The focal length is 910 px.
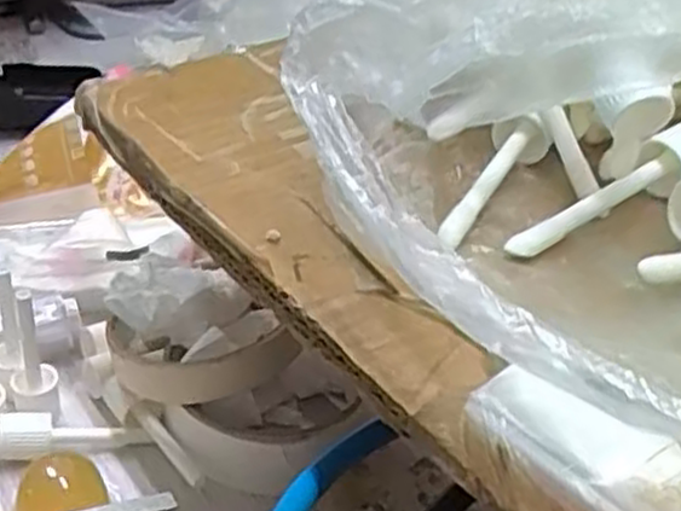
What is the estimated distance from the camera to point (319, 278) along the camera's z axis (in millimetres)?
247

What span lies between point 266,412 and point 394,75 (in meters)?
0.18

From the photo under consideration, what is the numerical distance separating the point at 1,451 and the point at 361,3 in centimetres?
22.8

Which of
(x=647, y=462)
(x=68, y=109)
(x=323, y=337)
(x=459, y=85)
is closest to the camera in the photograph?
(x=647, y=462)

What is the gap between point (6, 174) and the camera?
0.45 m

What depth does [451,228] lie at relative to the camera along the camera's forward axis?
0.846ft

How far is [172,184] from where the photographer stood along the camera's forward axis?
28.4 cm

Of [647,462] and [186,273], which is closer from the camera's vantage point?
[647,462]

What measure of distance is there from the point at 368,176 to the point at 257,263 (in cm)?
4.7

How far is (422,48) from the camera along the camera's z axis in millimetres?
258

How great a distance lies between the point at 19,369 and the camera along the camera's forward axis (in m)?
0.37

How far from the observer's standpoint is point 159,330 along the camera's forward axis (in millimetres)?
362

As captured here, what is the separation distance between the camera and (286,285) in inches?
9.55

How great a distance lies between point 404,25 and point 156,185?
0.10 meters

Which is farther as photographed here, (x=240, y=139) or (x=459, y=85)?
(x=240, y=139)

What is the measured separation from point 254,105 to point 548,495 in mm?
194

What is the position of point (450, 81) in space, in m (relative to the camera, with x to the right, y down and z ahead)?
(0.032, -0.051, 0.266)

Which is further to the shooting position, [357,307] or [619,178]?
[619,178]

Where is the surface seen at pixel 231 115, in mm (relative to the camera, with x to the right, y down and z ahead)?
(-39, -50, 324)

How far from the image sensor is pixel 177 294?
14.54 inches

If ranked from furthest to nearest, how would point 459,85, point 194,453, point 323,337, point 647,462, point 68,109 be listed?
point 68,109 > point 194,453 > point 459,85 > point 323,337 > point 647,462

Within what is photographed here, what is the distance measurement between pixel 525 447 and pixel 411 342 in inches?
1.82

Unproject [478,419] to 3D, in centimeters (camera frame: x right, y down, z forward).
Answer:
(2.9, 3.5, 19.5)
